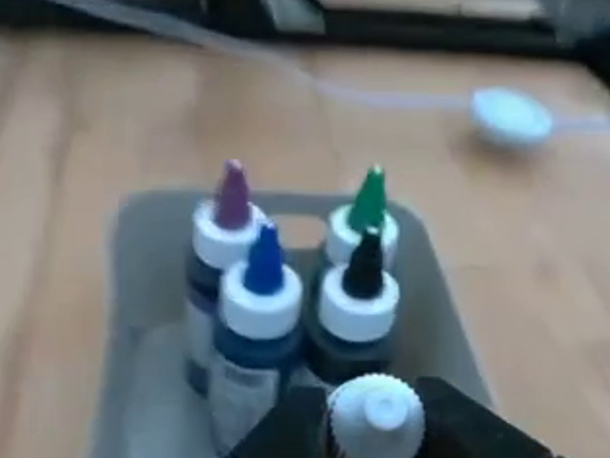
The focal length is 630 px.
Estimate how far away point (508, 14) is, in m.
0.692
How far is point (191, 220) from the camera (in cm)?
29.6
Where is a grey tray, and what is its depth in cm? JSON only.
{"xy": [152, 449], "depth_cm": 27.6}
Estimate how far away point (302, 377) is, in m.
0.244
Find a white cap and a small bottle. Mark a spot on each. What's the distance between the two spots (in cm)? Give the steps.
White cap: pixel (358, 319), depth ≈ 21.9 cm
Small bottle: pixel (255, 359), depth ≈ 22.5 cm
Difference in the image plane ≈ 3.9 cm
Depth difference = 22.5 − 21.9 = 0.6 cm
Distance = √(difference in the image plane² + depth difference²) = √(3.9² + 0.6²) = 3.9 cm
